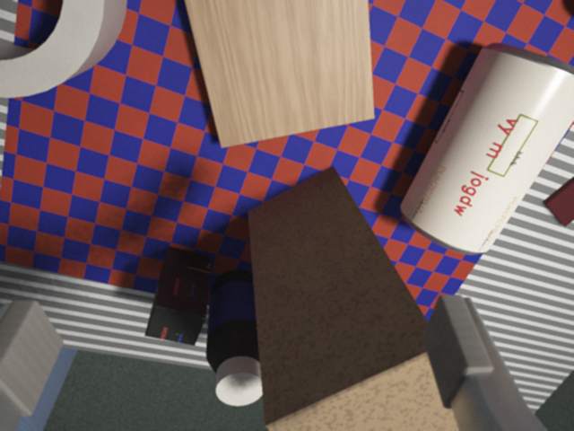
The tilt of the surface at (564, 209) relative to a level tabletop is 0 degrees.
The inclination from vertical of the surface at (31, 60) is 90 degrees.
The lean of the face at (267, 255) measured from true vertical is 0 degrees.
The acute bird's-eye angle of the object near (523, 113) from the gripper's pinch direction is 71 degrees.
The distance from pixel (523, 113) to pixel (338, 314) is 15.5cm.
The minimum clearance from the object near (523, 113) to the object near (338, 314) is 2.6cm.
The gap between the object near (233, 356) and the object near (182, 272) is 0.9cm.
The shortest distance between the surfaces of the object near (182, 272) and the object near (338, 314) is 4.5cm.
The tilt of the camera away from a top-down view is 29 degrees.
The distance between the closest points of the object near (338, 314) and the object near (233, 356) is 2.3cm.
